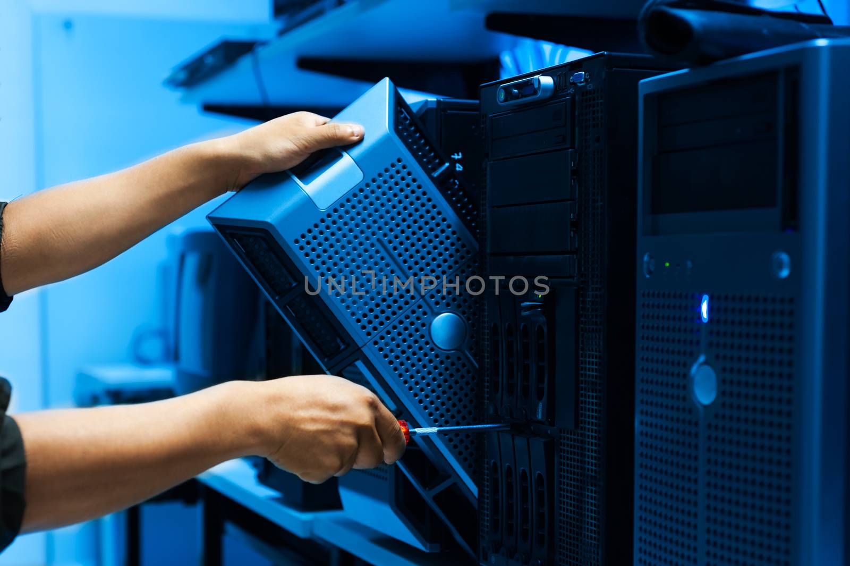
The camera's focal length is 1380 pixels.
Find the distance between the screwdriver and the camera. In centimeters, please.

107.5 centimetres

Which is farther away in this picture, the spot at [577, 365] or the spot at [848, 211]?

the spot at [577, 365]

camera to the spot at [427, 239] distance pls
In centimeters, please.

110.4 centimetres

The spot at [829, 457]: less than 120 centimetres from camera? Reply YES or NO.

YES

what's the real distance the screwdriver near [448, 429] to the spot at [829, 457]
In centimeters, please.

34.3 centimetres

